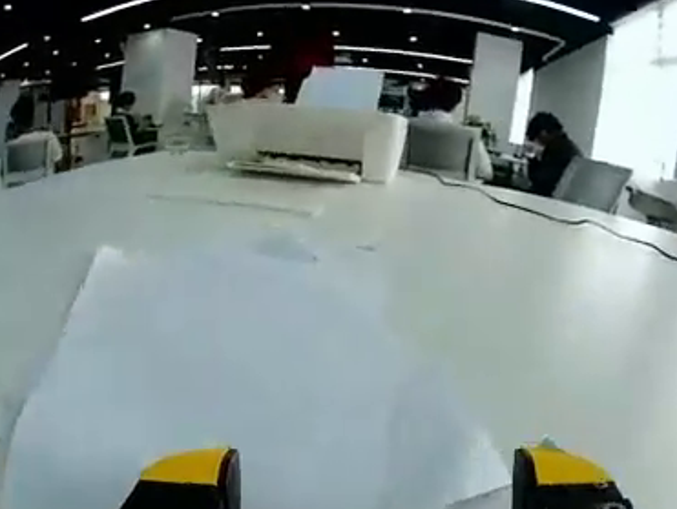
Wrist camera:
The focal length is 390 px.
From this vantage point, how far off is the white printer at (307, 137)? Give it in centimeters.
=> About 78.3 cm.
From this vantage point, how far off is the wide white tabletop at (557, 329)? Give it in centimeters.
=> About 24.8 cm.
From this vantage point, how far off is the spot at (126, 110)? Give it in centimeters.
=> About 331.0 cm.
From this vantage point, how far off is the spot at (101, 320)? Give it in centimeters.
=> About 21.4 cm.
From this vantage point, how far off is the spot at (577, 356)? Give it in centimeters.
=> About 21.3 cm.
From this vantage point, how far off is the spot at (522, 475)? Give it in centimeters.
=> About 8.1 cm.
